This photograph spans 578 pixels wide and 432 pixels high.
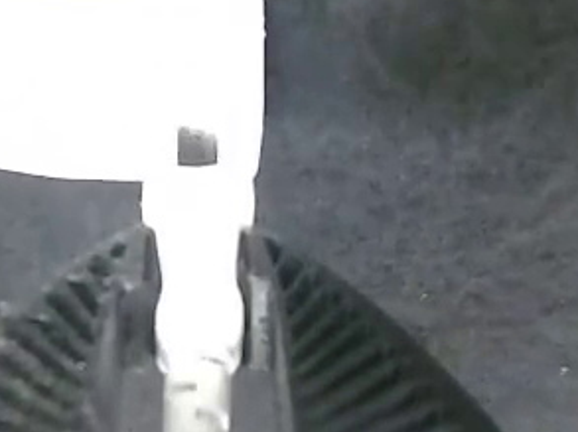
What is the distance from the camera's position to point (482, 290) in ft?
0.62

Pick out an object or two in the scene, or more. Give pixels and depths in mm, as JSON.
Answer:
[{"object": "white outlet socket", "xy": [105, 73], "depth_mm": 133}, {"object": "narrow white two-prong plug", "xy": [198, 273], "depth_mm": 126}]

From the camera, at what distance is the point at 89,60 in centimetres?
13.3

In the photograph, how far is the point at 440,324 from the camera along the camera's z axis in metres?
0.20

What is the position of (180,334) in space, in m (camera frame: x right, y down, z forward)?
(-0.015, 0.016, 0.123)

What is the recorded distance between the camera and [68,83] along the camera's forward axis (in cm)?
13.5

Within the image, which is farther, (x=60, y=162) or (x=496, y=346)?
(x=496, y=346)

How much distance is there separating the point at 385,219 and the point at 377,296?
23 millimetres

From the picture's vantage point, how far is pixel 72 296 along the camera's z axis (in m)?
0.11

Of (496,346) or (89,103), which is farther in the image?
(496,346)

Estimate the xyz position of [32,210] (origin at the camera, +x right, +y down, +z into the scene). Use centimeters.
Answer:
(-5.2, -0.1, 17.9)

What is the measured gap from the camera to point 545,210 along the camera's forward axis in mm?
172

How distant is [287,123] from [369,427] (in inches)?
3.00

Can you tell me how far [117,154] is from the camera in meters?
0.14

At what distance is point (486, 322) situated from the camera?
19.5cm

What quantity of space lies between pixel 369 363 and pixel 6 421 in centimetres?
4.0
